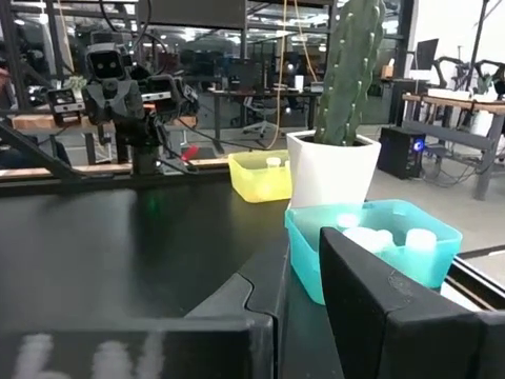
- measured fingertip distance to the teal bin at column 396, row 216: 39.6 centimetres
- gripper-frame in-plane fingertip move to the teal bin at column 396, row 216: 15.3 centimetres right, 14.8 centimetres down
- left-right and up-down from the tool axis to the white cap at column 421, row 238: 15.0 centimetres right, 13.3 centimetres down
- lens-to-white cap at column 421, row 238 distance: 38.3 centimetres
